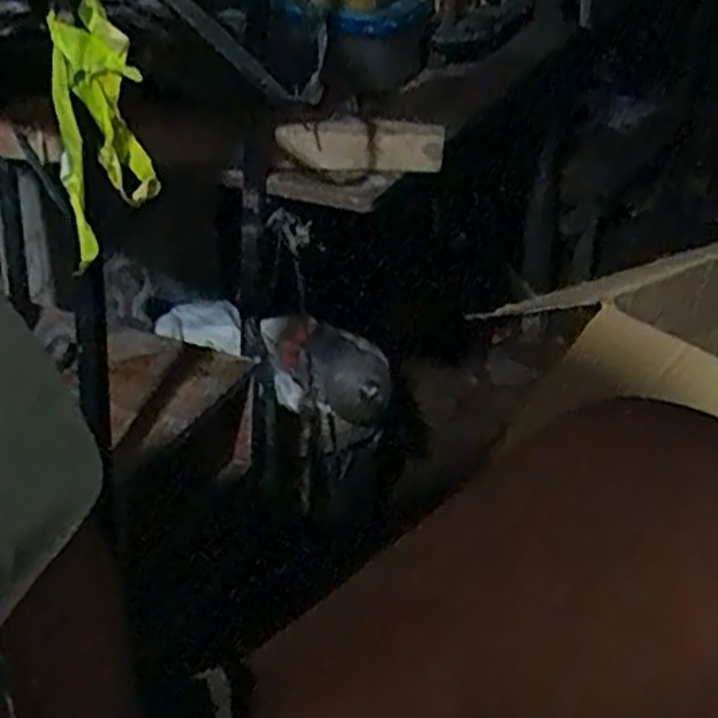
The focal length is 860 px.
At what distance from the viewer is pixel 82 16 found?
1.599 ft

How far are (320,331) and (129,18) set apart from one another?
58.7 centimetres

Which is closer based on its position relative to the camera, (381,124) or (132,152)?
(132,152)

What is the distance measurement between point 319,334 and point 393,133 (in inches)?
14.70

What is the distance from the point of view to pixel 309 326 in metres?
1.065

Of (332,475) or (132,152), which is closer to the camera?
(132,152)

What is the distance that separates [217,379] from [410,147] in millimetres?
260

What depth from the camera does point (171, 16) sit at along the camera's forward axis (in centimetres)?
50.1

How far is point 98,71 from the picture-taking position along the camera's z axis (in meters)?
0.499

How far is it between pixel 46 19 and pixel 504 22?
911 millimetres

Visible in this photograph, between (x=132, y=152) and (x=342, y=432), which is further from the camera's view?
(x=342, y=432)

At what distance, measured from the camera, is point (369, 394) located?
101.2 cm

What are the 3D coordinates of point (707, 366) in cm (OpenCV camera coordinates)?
(22.1, 0.5, 54.2)

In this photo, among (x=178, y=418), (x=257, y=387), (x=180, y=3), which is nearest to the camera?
(x=180, y=3)

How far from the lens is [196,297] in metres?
1.181

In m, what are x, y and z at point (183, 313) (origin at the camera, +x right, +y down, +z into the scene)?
(-0.239, -0.061, 1.175)

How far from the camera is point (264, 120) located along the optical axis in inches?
27.69

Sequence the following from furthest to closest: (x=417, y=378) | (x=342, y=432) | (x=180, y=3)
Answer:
(x=417, y=378), (x=342, y=432), (x=180, y=3)

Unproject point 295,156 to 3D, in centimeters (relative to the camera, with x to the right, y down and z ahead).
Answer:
(-5.3, -16.9, 72.0)

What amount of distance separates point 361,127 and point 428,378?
0.877 metres

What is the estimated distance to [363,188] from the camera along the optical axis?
0.715m

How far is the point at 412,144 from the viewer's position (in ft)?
2.382

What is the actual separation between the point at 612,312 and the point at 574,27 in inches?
31.32
